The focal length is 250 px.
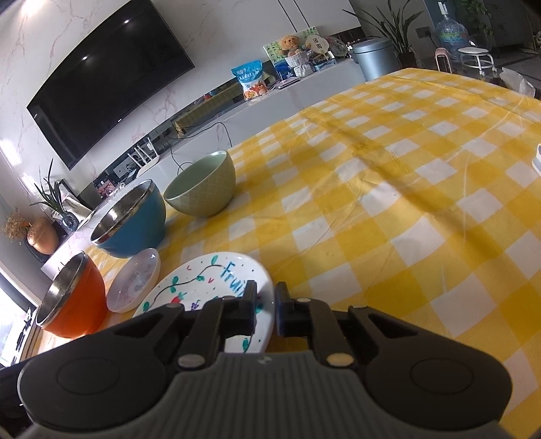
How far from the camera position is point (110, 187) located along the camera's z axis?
1609 millimetres

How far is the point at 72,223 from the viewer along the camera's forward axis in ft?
5.01

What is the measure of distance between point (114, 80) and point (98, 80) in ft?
0.40

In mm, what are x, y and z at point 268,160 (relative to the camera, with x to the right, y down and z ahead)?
(3, -90, 333)

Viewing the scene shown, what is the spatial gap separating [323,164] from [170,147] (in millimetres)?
1420

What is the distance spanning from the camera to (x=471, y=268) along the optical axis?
0.10 m

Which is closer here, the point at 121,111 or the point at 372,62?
the point at 372,62

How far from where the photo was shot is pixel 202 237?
0.27 meters

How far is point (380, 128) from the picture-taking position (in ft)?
0.85

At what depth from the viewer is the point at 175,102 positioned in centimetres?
138.1

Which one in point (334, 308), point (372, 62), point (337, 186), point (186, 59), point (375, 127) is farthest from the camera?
point (186, 59)

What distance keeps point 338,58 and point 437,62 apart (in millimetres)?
626

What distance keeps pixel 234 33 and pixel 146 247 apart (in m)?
1.48

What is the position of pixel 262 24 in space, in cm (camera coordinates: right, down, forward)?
(-2.4, -122.9, 117.2)

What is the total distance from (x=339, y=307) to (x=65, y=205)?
6.874ft

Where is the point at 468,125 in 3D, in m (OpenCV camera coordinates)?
(0.212, -0.107, 0.186)

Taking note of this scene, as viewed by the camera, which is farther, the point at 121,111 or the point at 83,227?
the point at 83,227

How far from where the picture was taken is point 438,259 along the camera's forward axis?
0.12 m

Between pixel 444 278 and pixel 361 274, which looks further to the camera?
pixel 361 274

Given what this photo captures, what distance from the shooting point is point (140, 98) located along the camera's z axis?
124.1 cm

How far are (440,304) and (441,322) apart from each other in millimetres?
10

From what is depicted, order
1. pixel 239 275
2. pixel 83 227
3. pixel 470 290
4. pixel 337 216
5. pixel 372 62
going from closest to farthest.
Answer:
pixel 470 290 < pixel 239 275 < pixel 337 216 < pixel 372 62 < pixel 83 227

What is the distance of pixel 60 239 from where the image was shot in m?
1.69
